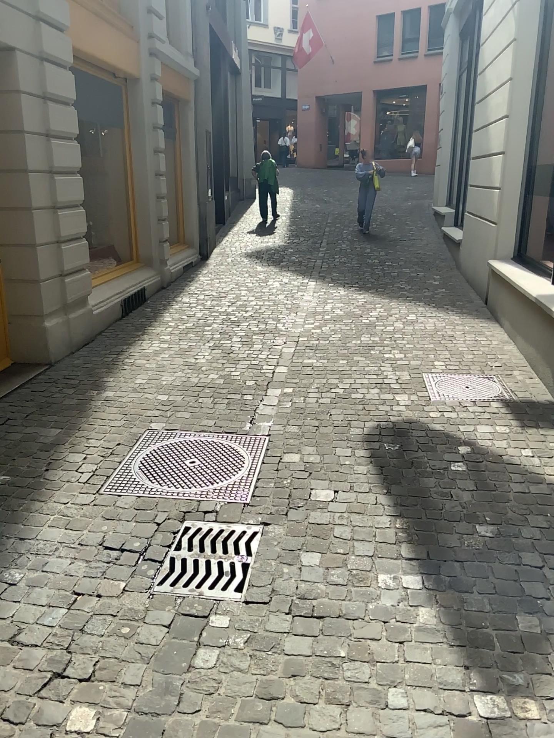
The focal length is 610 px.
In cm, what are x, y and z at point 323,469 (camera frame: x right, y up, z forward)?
(27, -61, 345)

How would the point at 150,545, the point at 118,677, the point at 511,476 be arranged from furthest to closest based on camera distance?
the point at 511,476 → the point at 150,545 → the point at 118,677

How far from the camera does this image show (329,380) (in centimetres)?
477

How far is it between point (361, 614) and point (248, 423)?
6.29 ft

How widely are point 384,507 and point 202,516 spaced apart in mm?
899

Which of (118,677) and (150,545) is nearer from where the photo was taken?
(118,677)

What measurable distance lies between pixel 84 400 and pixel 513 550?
3000mm

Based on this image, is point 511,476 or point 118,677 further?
point 511,476

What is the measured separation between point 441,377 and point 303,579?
2.58 metres

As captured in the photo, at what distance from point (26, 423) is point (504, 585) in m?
3.01

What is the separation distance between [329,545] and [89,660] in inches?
44.1

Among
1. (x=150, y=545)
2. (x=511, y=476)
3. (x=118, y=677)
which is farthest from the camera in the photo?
(x=511, y=476)

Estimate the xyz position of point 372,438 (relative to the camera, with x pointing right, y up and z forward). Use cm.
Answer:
(60, -48, 381)

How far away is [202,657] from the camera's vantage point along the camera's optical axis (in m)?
2.12

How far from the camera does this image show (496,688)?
1961 mm

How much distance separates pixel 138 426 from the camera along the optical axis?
3979 mm

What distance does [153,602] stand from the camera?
7.87 feet

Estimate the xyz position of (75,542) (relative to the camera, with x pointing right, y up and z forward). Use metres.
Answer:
(-0.91, -0.82, 2.77)

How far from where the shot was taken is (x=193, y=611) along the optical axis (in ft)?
7.72

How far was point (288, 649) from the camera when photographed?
215cm

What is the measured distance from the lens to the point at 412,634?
87.0 inches

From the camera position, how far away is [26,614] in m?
2.31
